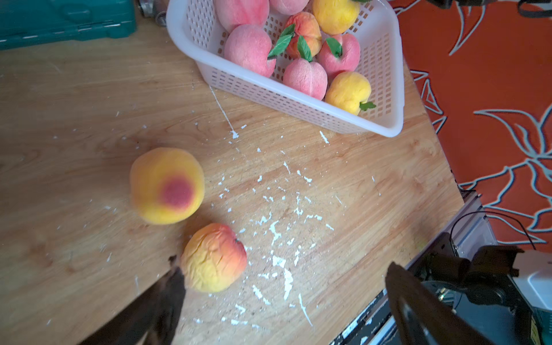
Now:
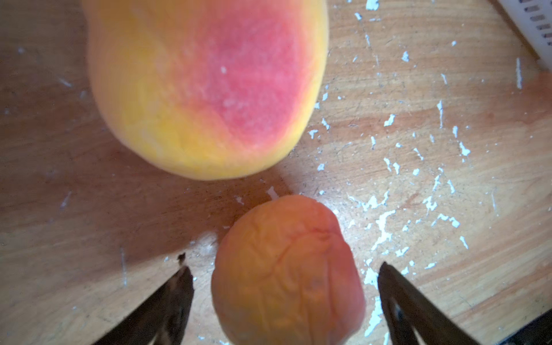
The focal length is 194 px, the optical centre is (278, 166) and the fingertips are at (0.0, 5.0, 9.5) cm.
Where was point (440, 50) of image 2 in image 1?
[276, 141]
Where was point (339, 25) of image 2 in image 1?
[222, 148]
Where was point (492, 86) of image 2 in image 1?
[311, 146]
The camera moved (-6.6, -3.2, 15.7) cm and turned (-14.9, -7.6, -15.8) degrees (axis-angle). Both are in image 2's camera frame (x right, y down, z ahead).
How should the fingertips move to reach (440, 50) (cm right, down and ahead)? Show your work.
Same point in image 1: (276, 141)
Lens distortion: small
Corrected for the turn = (276, 141) rotated by (14.9, 7.6, 15.8) degrees = (317, 91)
Shift in x = 317 - 440 = -123 px
Pixels from centre = 317 - 278 = 39 px
Depth = (focal length * move right - pixels from centre * move ahead) / shift = (194 * (-6.6) - 39 * 15.7) / (-123) = (-1280.4 - 612.3) / (-123) = -1892.7 / (-123) = 15.4 cm
Right of the camera: about 12.9 cm
Down from the camera: about -8.7 cm
Offset = (right, down, depth) - fingertips = (12.9, -8.7, 15.4) - (0.0, 5.0, 9.5) = (12.9, -13.7, 5.9) cm
If I closed now, would that point be between the fingertips? no
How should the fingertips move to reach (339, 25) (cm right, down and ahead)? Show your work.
Same point in image 1: (222, 148)
Lens distortion: small
Corrected for the turn = (222, 148) rotated by (14.9, 7.6, 15.8) degrees = (260, 84)
Shift in x = 260 - 339 = -79 px
Pixels from centre = 260 - 278 = -18 px
Depth = (focal length * move right - pixels from centre * move ahead) / shift = (194 * (-6.6) - (-18) * 15.7) / (-79) = (-1280.4 - (-282.6)) / (-79) = -997.8 / (-79) = 12.6 cm
Right of the camera: about 3.9 cm
Down from the camera: about -8.6 cm
Offset = (right, down, depth) - fingertips = (3.9, -8.6, 12.6) - (0.0, 5.0, 9.5) = (3.9, -13.6, 3.1) cm
If I closed now, would that point be between the fingertips? no
